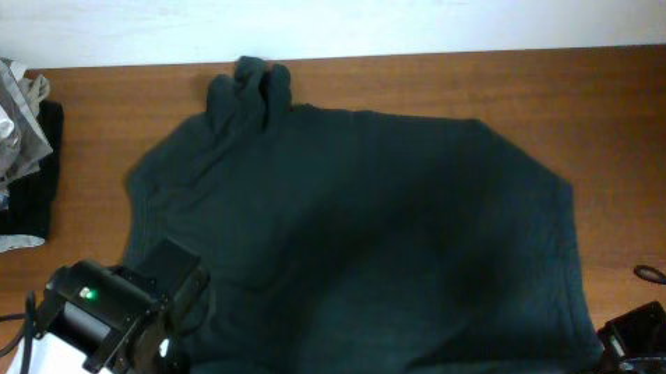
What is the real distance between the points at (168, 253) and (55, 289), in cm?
11.3
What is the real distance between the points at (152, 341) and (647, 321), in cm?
52.2
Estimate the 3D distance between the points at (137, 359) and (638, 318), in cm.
52.5
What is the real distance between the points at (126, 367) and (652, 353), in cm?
51.1
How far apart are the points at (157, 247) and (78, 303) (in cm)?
10.8
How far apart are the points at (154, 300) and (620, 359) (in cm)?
50.0
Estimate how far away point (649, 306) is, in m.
0.673
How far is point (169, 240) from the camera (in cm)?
54.6
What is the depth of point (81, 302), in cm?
45.1
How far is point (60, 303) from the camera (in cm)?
45.0
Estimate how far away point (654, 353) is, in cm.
62.7
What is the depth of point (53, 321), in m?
0.445
